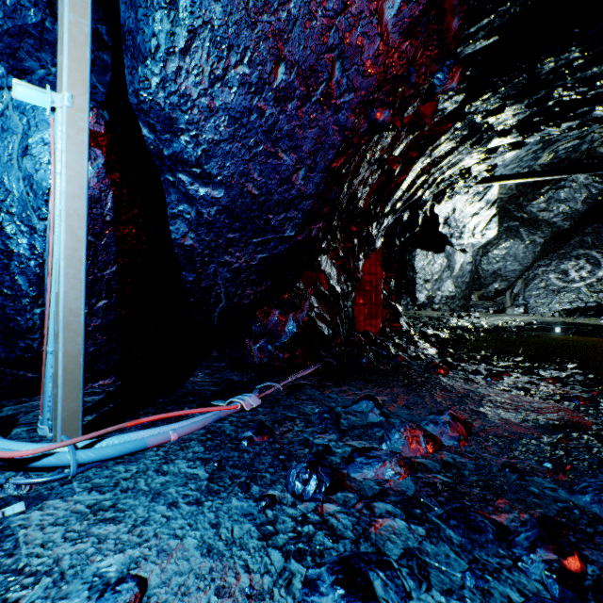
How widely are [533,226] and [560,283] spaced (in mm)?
2719

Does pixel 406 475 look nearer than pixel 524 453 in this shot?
Yes

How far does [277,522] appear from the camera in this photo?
47.1 inches

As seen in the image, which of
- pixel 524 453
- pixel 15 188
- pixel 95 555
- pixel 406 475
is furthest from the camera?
pixel 15 188

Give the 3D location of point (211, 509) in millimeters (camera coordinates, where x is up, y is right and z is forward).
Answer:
(-873, -378, 1267)

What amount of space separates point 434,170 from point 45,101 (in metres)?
4.62

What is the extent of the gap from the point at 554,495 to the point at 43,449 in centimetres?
243

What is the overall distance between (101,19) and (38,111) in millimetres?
898

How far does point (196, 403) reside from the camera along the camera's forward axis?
2572 mm

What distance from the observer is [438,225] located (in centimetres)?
966

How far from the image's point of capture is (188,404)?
2.55 m

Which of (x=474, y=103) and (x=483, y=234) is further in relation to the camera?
(x=483, y=234)

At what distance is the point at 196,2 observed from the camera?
1631 millimetres

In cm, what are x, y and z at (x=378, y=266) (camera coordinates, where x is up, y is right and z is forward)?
(71, 154, 604)

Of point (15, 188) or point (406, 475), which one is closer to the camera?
point (406, 475)

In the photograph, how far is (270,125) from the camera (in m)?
2.18

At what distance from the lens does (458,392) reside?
2885 mm

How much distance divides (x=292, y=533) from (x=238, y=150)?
92.0 inches

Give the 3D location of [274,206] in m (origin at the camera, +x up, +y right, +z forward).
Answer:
(0.84, -0.24, 2.67)

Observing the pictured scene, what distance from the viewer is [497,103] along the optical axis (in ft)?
12.0

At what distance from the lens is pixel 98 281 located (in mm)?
2520

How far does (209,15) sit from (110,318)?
7.82 ft

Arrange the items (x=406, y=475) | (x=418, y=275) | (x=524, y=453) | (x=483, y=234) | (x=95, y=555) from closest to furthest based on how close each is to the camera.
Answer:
(x=95, y=555)
(x=406, y=475)
(x=524, y=453)
(x=483, y=234)
(x=418, y=275)
